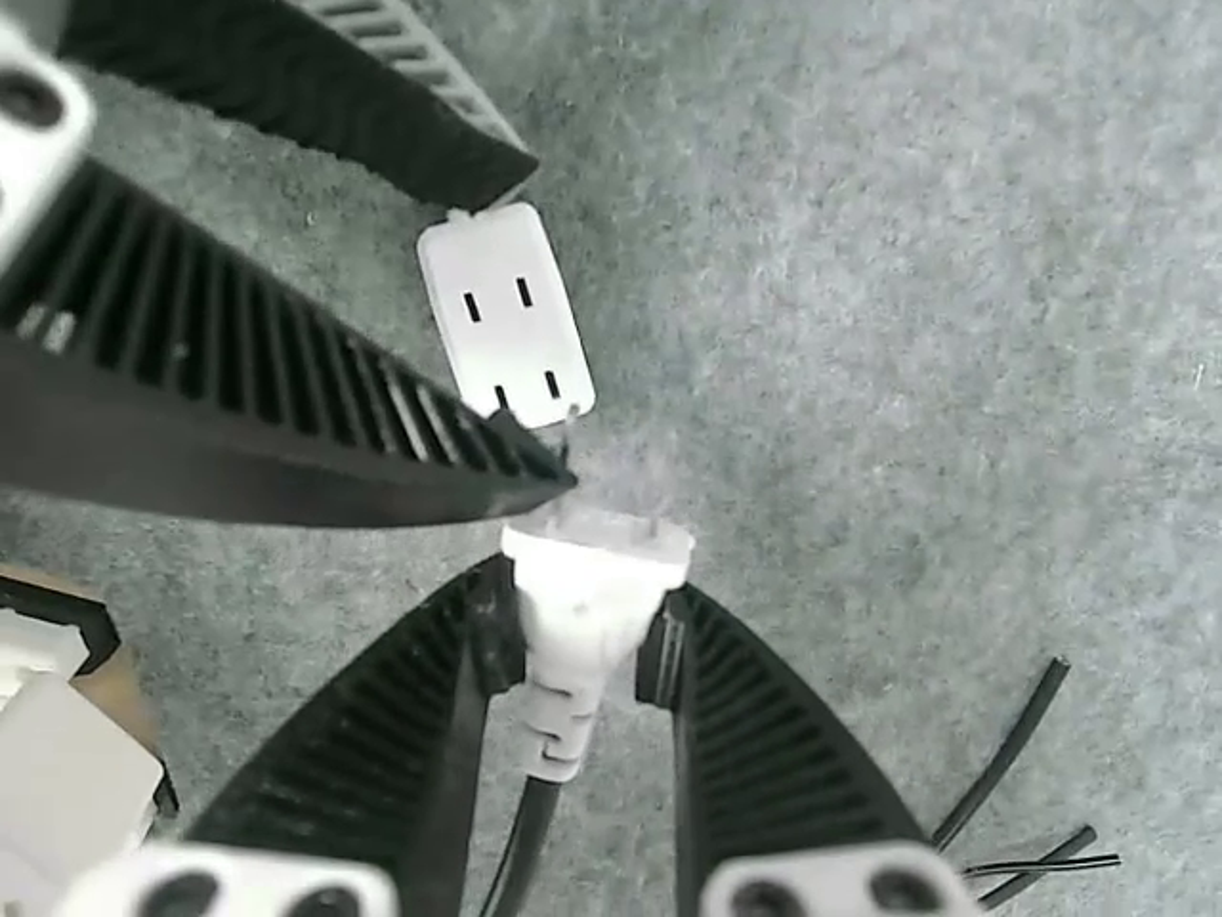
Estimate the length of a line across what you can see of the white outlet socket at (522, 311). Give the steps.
True size ≈ 3.0 cm
Endpoints: (441, 336), (567, 299)
Apparent size = √((567 - 441)² + (336 - 299)²) = 131 px
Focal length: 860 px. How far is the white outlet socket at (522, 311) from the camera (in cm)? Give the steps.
Distance from the camera = focal length × true size / apparent size = 860 × 3.0 / 131 = 19.7 cm
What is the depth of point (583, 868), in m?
0.283
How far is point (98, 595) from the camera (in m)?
0.228
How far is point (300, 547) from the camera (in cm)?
23.0
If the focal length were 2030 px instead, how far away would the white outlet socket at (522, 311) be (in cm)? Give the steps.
Distance from the camera = focal length × true size / apparent size = 2030 × 3.0 / 131 = 46.5 cm
